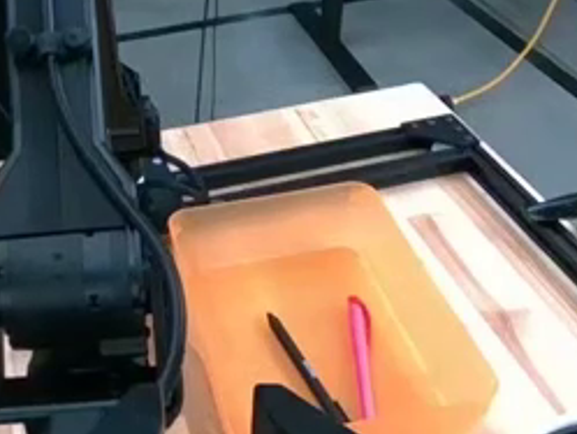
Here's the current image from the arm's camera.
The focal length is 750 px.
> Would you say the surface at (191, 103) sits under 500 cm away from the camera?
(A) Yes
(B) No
(A) Yes
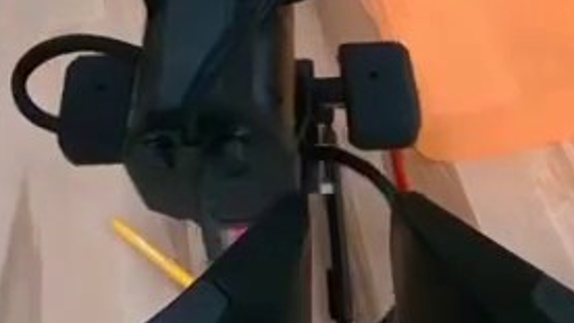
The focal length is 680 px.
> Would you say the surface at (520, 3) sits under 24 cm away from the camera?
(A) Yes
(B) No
(B) No
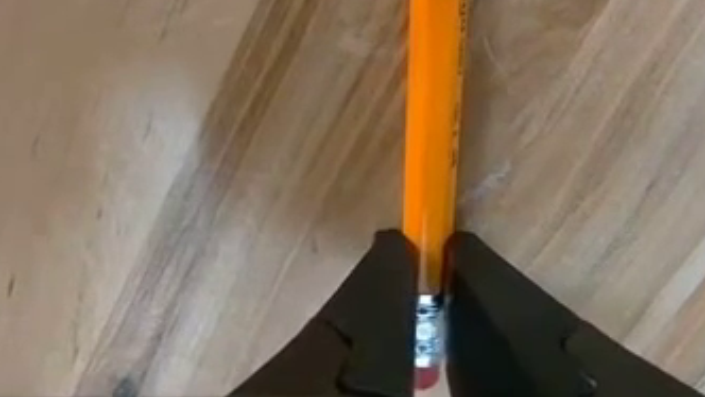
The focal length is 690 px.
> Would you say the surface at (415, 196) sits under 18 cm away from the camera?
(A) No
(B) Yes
(B) Yes
